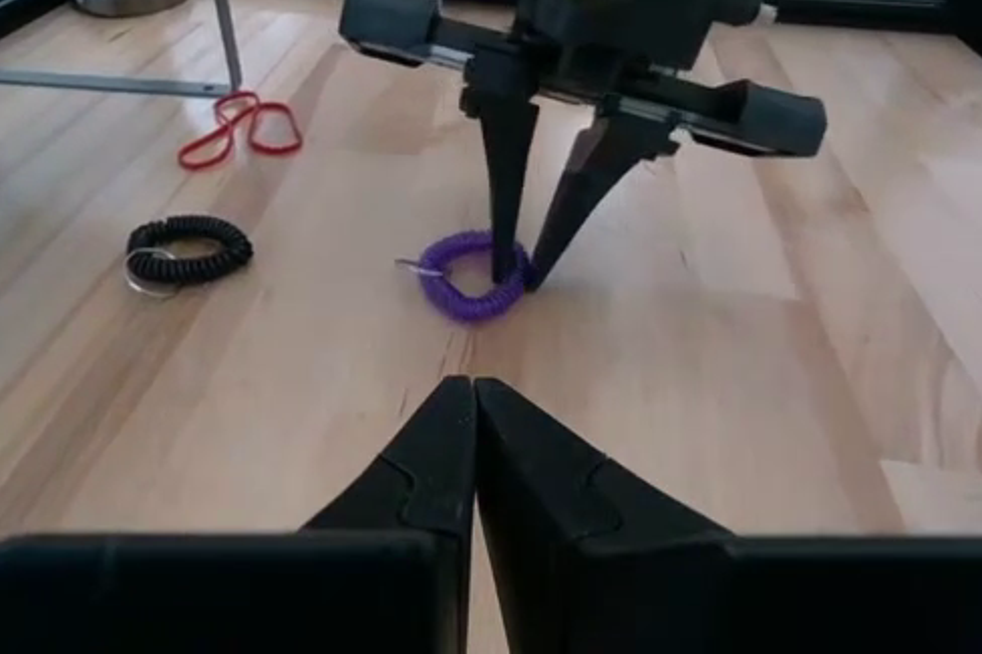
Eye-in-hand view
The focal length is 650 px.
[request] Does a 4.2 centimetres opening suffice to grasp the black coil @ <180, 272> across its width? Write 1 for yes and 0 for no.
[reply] 0
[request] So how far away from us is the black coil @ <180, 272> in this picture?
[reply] 27.2 centimetres.
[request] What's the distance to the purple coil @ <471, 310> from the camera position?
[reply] 26.3 centimetres.
